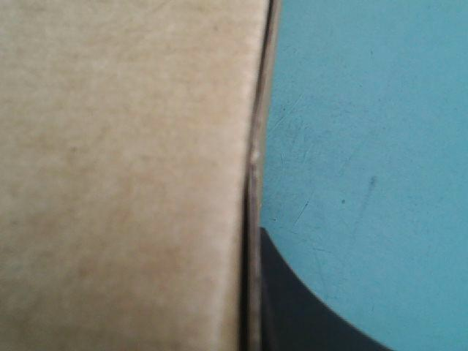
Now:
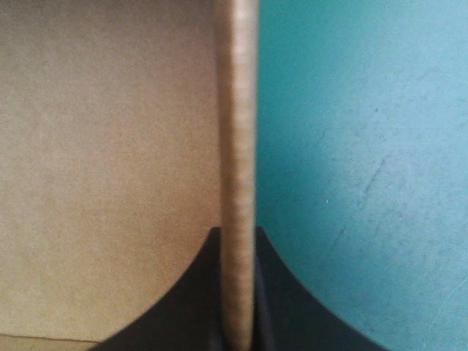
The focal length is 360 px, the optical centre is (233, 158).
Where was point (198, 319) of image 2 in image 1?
on the gripper
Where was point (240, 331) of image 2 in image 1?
moved
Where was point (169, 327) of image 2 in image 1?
on the gripper
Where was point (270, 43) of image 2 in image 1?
out of view
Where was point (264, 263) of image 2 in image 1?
on the gripper
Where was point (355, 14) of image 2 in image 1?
out of view
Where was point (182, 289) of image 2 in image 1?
on the gripper
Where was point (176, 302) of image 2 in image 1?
on the gripper
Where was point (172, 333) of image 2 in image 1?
on the gripper
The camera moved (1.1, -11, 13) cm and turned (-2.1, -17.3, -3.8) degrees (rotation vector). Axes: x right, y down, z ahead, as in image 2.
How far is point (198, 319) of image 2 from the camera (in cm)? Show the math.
In image 1: it moves with the camera, so can't triangulate
Estimated depth ≈ 6.9 cm
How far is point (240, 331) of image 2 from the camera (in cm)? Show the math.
In image 1: it moved, so can't triangulate
Estimated depth ≈ 8.2 cm
